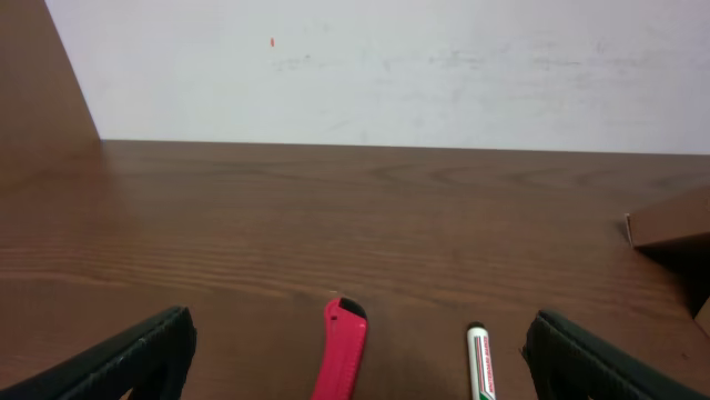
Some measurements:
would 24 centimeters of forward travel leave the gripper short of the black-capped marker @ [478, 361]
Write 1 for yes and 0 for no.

0

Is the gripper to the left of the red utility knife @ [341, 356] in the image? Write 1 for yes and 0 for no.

0

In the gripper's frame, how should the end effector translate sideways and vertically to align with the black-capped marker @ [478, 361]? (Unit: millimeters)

right 88, down 146

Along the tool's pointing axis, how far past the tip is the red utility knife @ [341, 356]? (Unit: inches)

5

